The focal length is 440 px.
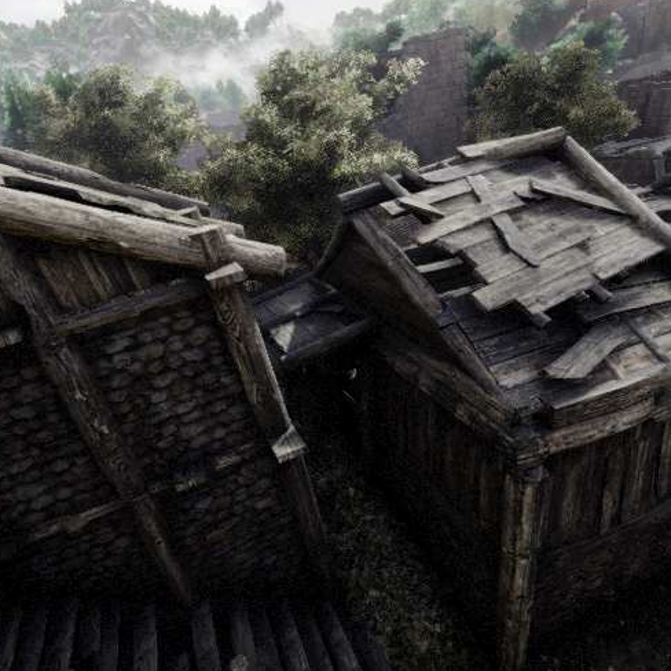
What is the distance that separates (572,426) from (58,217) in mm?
7542

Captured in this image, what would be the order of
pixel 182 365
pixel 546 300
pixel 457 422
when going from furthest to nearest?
pixel 457 422 → pixel 546 300 → pixel 182 365

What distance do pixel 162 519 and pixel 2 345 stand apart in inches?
143

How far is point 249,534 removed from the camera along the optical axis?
306 inches

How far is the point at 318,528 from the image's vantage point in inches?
328

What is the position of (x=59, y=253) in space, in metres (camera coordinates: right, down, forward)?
(-3.47, -1.02, 5.30)

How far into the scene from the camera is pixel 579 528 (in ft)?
25.4

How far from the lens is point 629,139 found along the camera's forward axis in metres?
32.1

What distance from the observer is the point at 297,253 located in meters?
16.1

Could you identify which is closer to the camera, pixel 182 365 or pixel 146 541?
pixel 182 365

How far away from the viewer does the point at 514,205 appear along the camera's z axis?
8.56 metres

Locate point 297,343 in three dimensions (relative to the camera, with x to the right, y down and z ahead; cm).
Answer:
(-96, 21, 1062)

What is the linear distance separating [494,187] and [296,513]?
24.0ft

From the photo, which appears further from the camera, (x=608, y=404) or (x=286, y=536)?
(x=286, y=536)

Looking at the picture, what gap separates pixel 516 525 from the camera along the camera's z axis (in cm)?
683

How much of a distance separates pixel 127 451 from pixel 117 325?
1934mm

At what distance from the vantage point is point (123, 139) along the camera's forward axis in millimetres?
18539

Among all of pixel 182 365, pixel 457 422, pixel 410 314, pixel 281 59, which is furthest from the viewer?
pixel 281 59

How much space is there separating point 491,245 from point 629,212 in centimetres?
331

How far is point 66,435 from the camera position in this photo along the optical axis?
19.5 ft

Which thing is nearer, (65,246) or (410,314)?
(65,246)

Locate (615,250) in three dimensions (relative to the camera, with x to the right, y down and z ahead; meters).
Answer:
(4.91, -1.47, 8.36)

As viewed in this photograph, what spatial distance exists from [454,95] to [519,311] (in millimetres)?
26720
